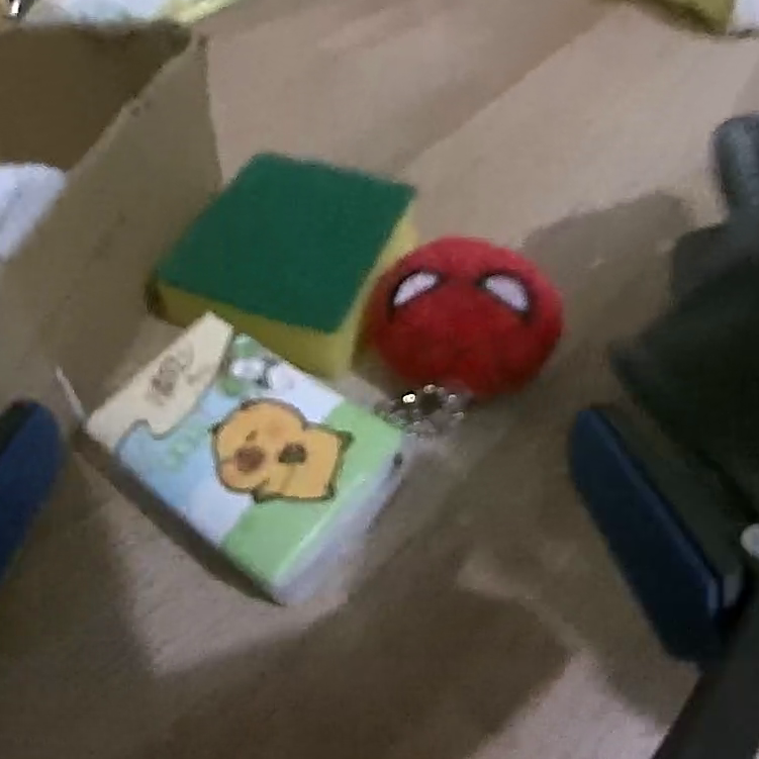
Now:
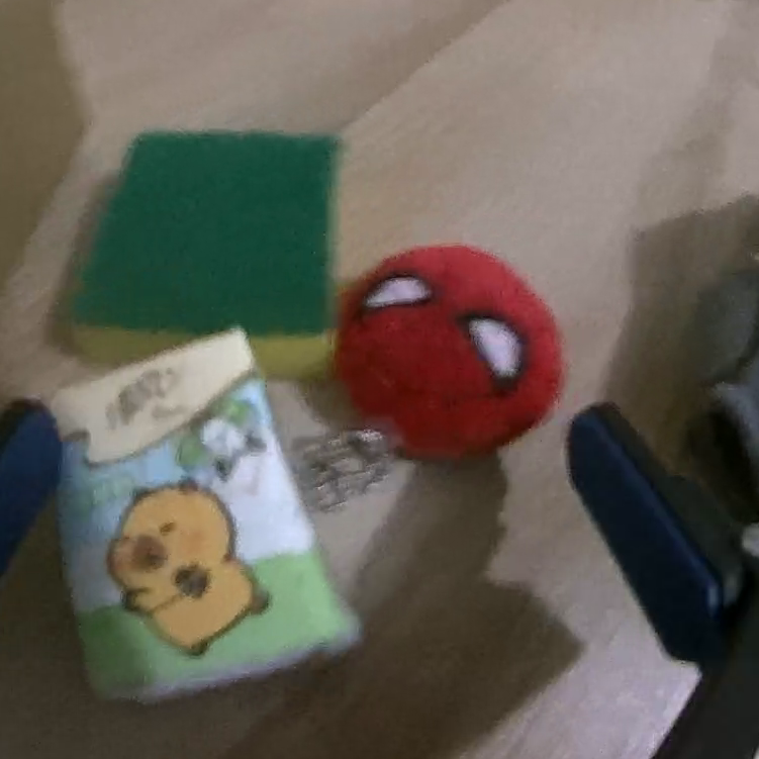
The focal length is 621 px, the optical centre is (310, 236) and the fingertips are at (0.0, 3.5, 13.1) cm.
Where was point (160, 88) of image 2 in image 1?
[253, 130]
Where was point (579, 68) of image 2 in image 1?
[619, 108]
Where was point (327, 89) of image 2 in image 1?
[401, 130]
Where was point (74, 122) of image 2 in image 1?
[215, 169]
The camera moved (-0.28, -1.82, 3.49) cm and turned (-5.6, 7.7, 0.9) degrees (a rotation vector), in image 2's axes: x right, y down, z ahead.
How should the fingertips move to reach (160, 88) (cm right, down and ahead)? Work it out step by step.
Match in image 1: (253, 130)
Lens distortion: too large to triangulate
Depth by eye ≈ 22.1 cm
Right of the camera ≈ -5.6 cm
Down from the camera ≈ -5.5 cm
From the fingertips = (right, down, depth) - fingertips = (-5.6, -5.5, 22.1) - (0.0, 3.5, 13.1) = (-5.6, -9.0, 9.0) cm
Between the fingers? no
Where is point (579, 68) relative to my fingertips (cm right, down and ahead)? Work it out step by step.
Match in image 1: (619, 108)
Lens distortion: too large to triangulate
Depth by eye ≈ 22.7 cm
Right of the camera ≈ 10.9 cm
Down from the camera ≈ -6.8 cm
From the fingertips = (right, down, depth) - fingertips = (10.9, -6.8, 22.7) - (0.0, 3.5, 13.1) = (10.9, -10.3, 9.6) cm
Between the fingers? no
